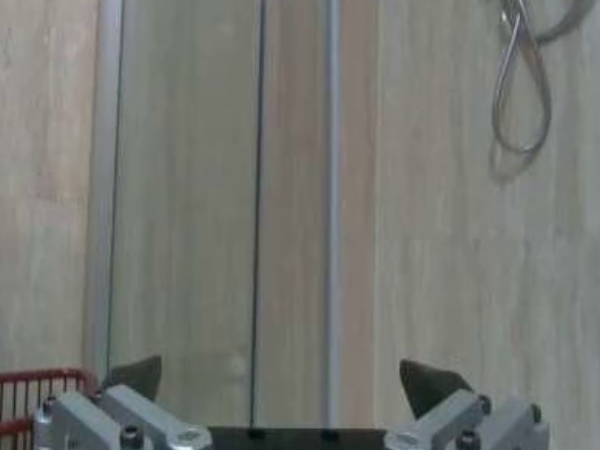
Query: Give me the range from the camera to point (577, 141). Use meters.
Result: 1.116
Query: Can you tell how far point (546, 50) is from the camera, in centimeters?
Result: 116.7
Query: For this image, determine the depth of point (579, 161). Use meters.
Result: 1.111
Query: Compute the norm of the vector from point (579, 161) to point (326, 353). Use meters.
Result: 0.823
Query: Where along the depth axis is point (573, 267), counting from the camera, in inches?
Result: 43.5
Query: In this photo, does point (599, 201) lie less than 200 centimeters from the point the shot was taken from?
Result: yes
